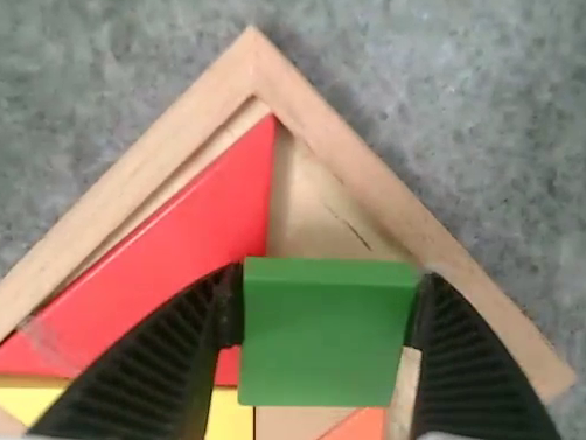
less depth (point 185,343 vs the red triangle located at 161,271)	point 185,343
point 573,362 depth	15.1 cm
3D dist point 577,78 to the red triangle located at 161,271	10.9 cm
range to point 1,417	13.9 cm
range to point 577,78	12.5 cm
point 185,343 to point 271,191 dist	4.4 cm
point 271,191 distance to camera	12.7 cm
